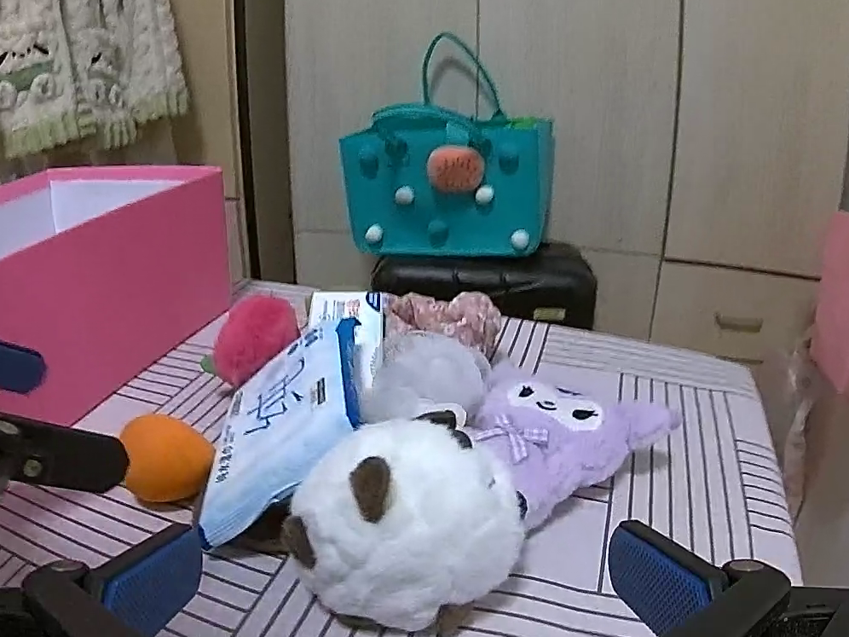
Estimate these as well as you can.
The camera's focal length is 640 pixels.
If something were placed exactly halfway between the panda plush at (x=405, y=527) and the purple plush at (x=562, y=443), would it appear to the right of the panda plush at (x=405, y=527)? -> yes
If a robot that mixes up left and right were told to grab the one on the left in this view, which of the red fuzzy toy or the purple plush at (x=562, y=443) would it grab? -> the purple plush
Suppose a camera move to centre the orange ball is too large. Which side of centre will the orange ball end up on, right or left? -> right
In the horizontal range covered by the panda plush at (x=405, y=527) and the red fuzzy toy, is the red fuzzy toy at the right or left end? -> left
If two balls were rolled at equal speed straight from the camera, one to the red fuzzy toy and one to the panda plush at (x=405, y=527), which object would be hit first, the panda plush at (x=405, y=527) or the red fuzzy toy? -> the panda plush
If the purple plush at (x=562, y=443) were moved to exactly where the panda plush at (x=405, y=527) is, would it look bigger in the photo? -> yes
